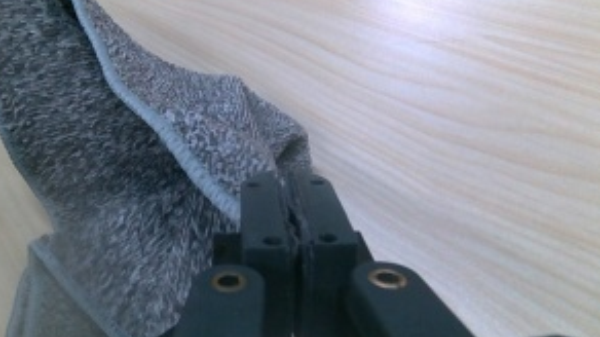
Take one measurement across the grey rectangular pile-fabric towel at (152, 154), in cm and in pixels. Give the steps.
Physical span: about 14.3 cm
Opposite edges: (19, 169), (305, 138)
Apparent span = sqrt((305 - 19)^2 + (169 - 138)^2) = 288 px
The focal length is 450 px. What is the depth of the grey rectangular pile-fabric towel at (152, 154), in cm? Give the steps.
Depth = focal length * physical span / apparent span = 450 * 14.3 / 288 = 22.3 cm
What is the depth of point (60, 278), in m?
0.223
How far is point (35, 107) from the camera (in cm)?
20.4
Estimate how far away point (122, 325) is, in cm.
20.0
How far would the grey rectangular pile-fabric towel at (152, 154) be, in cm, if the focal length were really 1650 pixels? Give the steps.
Depth = focal length * physical span / apparent span = 1650 * 14.3 / 288 = 81.9 cm
